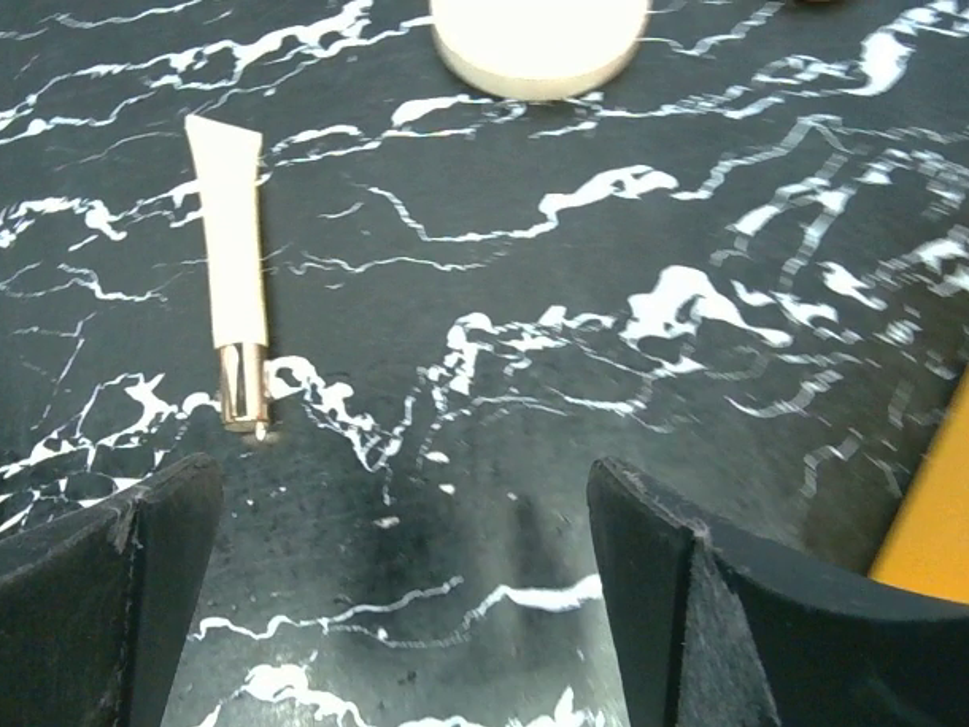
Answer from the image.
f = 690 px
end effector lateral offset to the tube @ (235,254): 6.5 centimetres to the left
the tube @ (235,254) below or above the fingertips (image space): above
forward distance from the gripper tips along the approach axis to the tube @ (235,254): 12.0 centimetres
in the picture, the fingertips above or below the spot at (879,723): above
